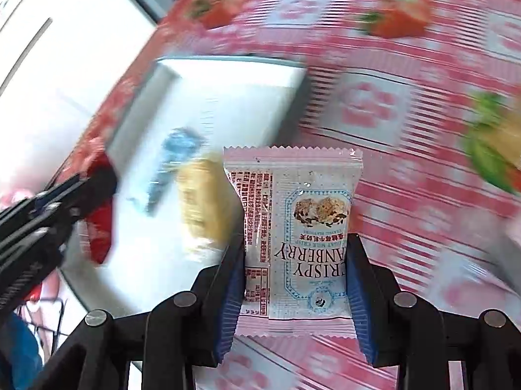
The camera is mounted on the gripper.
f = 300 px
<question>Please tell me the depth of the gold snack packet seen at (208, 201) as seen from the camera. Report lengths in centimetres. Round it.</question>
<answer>24 cm.</answer>
